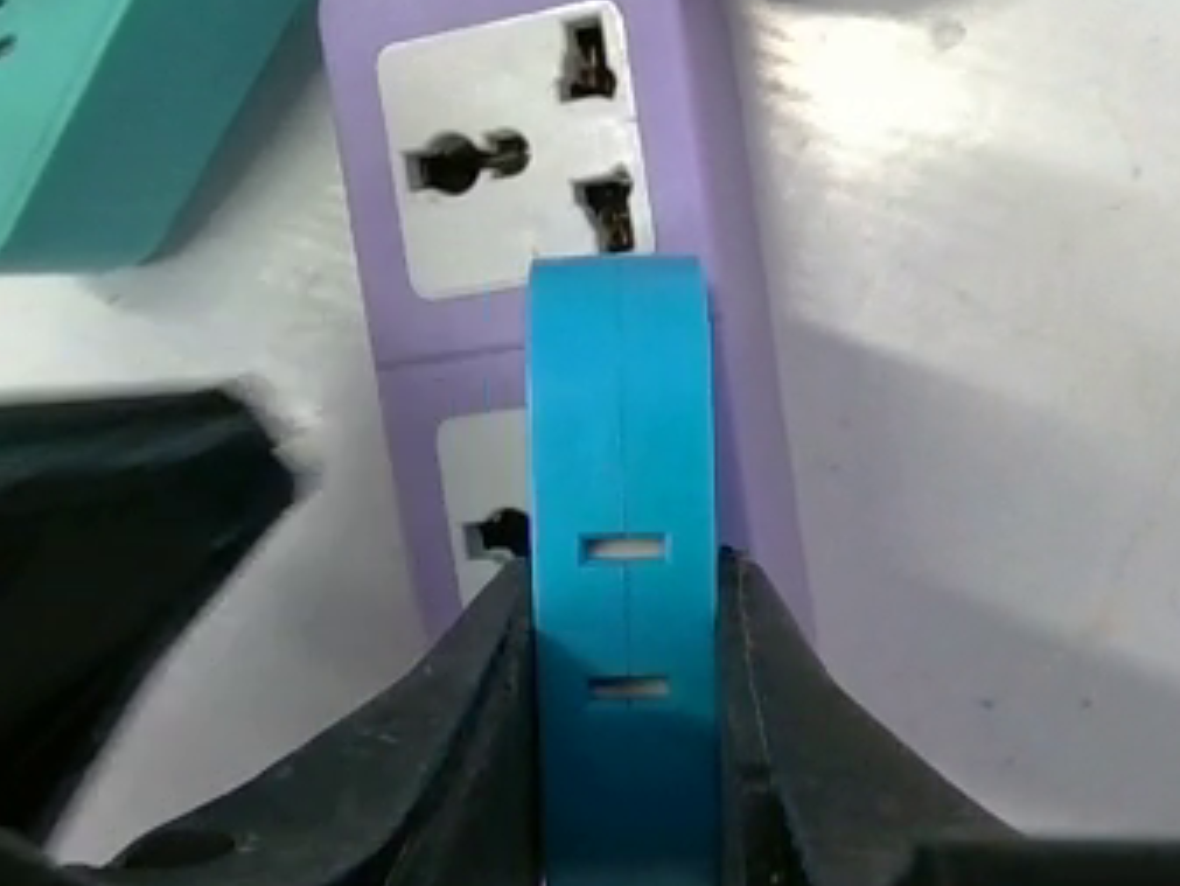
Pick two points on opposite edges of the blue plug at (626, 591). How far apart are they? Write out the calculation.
True size ≈ 1.6 cm
Edge pixels: (532, 595), (714, 589)
Apparent size = √((714 - 532)² + (595 - 589)²) = 182 px
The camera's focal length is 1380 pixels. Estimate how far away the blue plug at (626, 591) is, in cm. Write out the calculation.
Depth = focal length × true size / apparent size = 1380 × 1.6 / 182 = 12.1 cm
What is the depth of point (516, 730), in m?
0.10
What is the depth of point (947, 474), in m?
0.20
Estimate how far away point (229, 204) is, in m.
0.22
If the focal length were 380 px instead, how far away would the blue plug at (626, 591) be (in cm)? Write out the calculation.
Depth = focal length × true size / apparent size = 380 × 1.6 / 182 = 3.3 cm
